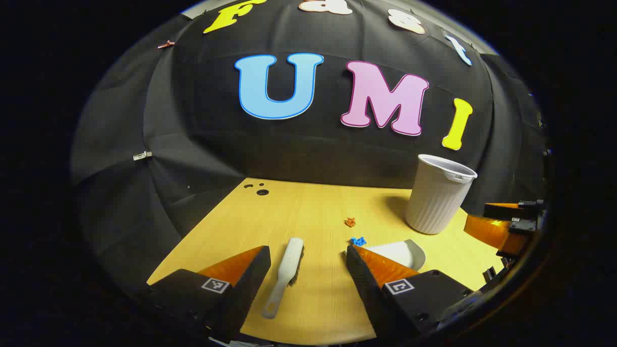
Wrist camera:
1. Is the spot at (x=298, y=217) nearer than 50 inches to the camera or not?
yes
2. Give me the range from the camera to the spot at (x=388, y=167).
26.6 inches
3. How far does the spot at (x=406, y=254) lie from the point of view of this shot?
12.6 inches
